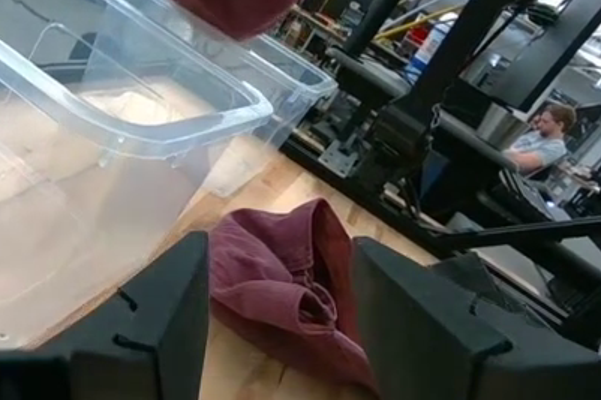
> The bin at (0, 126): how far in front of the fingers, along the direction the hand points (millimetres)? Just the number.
101
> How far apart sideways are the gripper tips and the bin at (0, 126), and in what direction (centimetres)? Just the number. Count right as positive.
-11.3
